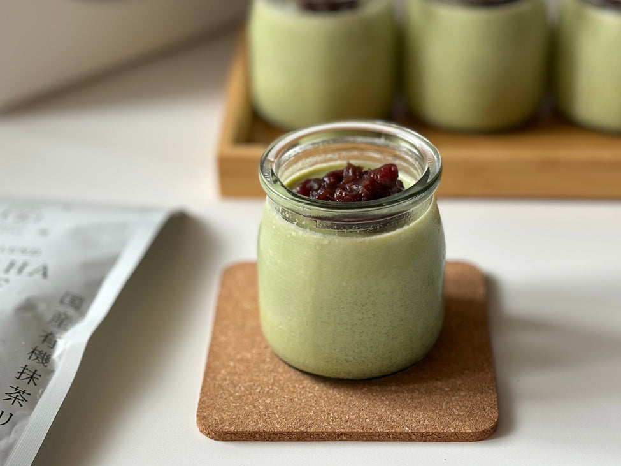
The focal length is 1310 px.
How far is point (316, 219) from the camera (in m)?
0.407
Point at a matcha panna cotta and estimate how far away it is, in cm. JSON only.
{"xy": [350, 250], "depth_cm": 40.6}
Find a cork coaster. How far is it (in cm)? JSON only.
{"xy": [348, 403], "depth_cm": 42.2}
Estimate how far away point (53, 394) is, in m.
0.416
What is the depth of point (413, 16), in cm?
55.8
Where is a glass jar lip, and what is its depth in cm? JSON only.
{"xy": [354, 207], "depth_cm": 39.8}
